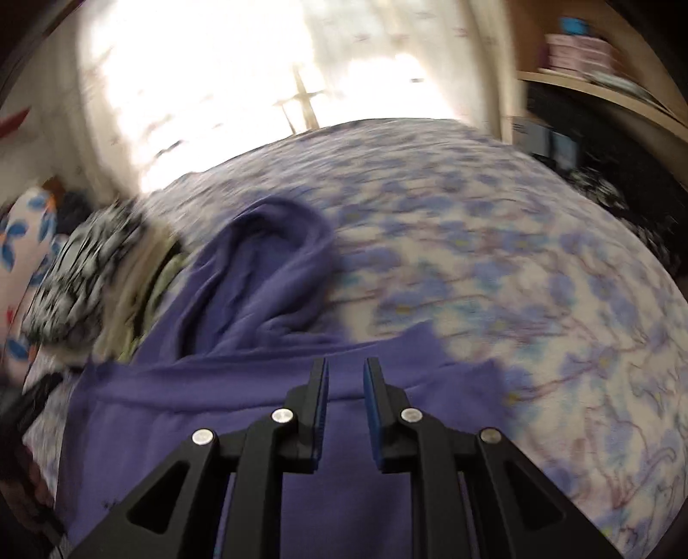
* **farther from viewpoint the spot at column 258, row 128 vs the blue floral blanket @ column 495, row 267:** the spot at column 258, row 128
* **line length the blue floral blanket @ column 495, row 267 to the spot at column 401, row 192:** 8.2 in
* **the spot at column 209, row 164 z distance from camera:** 40.7 in
* **lens-to-spot at column 401, row 192 distance:** 15.7 in
